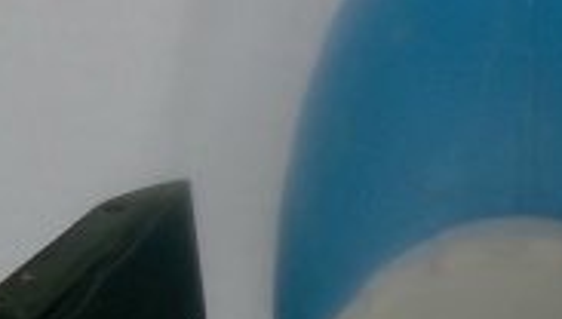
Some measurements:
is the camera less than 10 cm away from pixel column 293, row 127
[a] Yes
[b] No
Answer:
[b]
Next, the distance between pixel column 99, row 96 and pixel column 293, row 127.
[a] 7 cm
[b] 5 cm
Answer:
[a]
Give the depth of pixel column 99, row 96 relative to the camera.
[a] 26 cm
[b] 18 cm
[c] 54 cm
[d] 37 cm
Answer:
[a]
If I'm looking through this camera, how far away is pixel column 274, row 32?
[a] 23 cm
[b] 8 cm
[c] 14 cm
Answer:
[a]
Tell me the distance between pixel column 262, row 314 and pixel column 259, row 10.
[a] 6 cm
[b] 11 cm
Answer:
[b]
